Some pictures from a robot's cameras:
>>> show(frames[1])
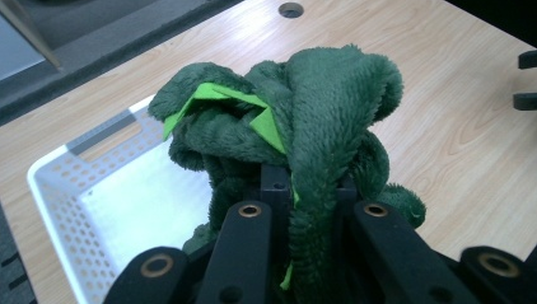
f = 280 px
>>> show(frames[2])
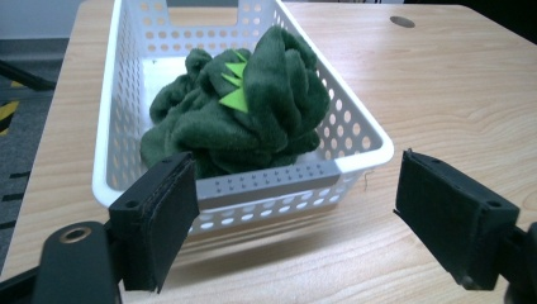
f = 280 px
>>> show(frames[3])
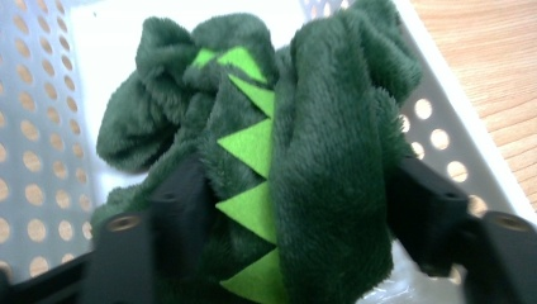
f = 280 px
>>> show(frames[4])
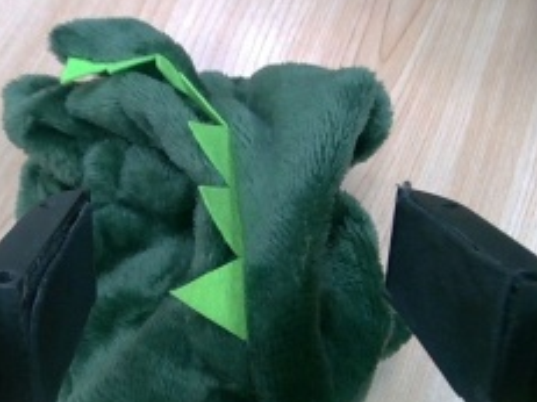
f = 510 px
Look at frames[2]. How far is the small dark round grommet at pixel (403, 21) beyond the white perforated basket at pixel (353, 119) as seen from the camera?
Approximately 12.7 in.
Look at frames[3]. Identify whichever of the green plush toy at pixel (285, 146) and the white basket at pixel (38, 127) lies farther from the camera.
The white basket.
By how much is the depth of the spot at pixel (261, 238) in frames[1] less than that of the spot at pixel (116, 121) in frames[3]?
2.9 in.
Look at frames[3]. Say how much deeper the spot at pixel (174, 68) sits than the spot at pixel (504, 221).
Approximately 2.2 in.
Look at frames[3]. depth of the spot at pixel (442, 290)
Approximately 5.3 in.
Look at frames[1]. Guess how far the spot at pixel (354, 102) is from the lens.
Approximately 3.4 in.
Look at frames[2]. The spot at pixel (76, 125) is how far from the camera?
Approximately 9.9 in.
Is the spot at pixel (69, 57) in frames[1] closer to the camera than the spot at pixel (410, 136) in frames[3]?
No.
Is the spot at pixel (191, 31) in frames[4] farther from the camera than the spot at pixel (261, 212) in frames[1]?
Yes.
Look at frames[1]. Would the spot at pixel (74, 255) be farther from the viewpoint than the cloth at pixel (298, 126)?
Yes.
